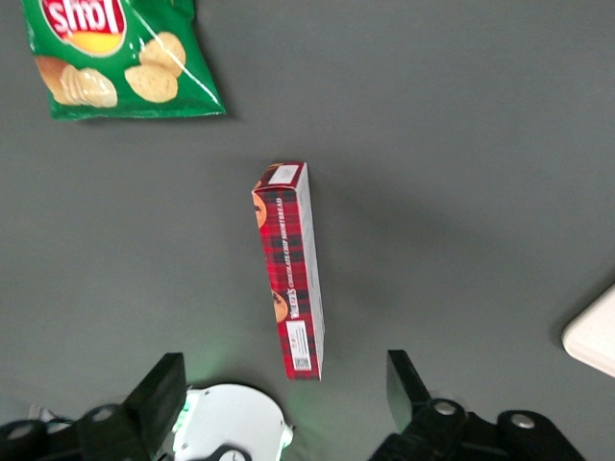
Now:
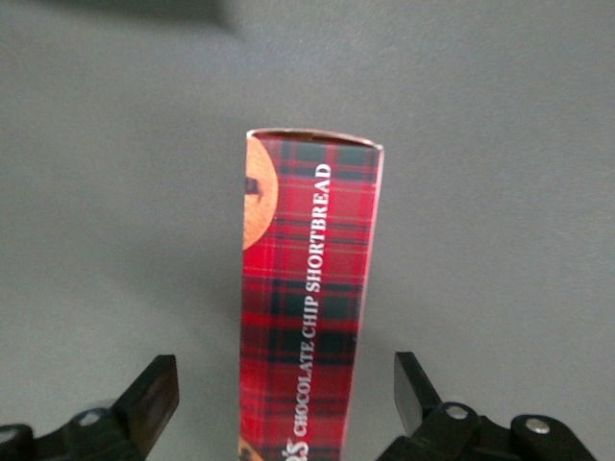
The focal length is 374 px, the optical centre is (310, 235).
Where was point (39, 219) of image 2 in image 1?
[174, 214]
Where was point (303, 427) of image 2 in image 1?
[292, 284]
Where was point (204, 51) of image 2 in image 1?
[228, 131]
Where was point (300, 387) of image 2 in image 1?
[287, 270]
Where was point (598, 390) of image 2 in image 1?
[453, 258]
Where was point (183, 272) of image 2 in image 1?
[240, 228]
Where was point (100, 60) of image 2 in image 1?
[184, 142]
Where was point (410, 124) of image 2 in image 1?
[329, 147]
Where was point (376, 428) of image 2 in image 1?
[344, 288]
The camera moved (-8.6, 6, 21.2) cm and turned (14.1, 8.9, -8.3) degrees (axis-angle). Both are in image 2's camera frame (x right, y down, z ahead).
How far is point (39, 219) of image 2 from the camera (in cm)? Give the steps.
Match in image 1: (174, 214)
Lens distortion: small
With the camera's turn undone = (174, 214) rotated by (-14.1, -8.9, 8.3) degrees = (100, 283)
Shift in y = 283 - 219 = 64 px
Pixels from centre = 283 - 235 = 48 px
Depth = (focal length · move down - pixels from centre · move ahead) / shift = (374 · 6 - 48 · 21.2) / 64 = (2244 - 1017.6) / 64 = 1226.4 / 64 = 19.2 cm
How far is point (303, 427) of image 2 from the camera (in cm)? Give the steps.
Match in image 1: (292, 284)
Lens distortion: small
With the camera's turn undone = (292, 284) rotated by (-14.1, -8.9, 8.3) degrees = (215, 377)
Shift in x = 215 - 303 = -88 px
Pixels from centre = 215 - 310 = -95 px
Depth = (focal length · move right - pixels from centre · move ahead) / shift = (374 · (-8.6) - (-95) · 21.2) / (-88) = (-3216.4 - (-2014)) / (-88) = -1202.4 / (-88) = 13.7 cm
